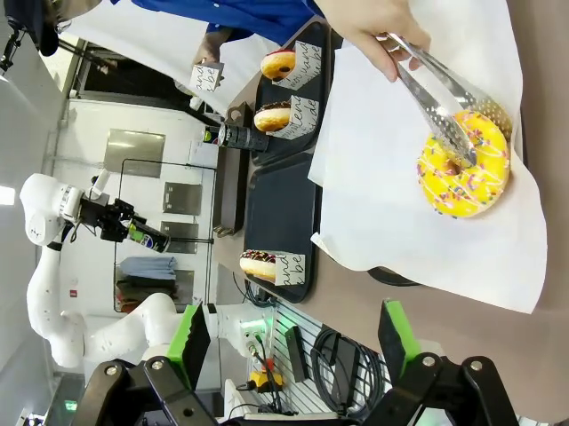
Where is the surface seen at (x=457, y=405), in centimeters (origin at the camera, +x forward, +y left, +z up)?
(8.7, -6.0, -6.4)

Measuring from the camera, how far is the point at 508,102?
8.57 inches

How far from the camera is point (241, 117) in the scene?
97.0cm

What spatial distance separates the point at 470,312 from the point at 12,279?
3638 millimetres

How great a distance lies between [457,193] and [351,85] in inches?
9.57

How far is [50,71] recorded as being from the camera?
284.8cm

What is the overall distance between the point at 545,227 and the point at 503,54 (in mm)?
157

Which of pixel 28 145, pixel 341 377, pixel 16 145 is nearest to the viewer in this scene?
pixel 341 377

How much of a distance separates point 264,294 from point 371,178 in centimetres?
73.2

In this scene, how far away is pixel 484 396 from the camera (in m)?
0.074

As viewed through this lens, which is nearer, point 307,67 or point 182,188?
point 307,67

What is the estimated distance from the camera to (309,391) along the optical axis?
2.514 feet

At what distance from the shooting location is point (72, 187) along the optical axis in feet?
2.138

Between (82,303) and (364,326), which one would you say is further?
(82,303)

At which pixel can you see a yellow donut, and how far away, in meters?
(462, 174), 0.235 meters

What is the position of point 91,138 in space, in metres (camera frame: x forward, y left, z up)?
(3.454, 2.438, 1.013)

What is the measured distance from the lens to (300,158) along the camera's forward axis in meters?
0.591

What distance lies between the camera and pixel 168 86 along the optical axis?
3.823 metres
